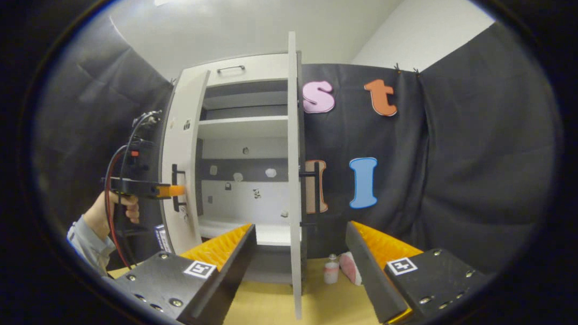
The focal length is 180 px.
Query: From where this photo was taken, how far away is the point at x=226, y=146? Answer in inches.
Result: 32.4 in, roughly.
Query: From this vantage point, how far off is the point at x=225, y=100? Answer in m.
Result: 0.686 m or so.
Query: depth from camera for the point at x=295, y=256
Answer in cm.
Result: 22.7 cm, roughly.
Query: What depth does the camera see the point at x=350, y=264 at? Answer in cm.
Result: 59.3 cm.
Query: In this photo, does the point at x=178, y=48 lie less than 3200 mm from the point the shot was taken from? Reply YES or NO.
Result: YES
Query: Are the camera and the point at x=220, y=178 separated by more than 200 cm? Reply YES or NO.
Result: NO
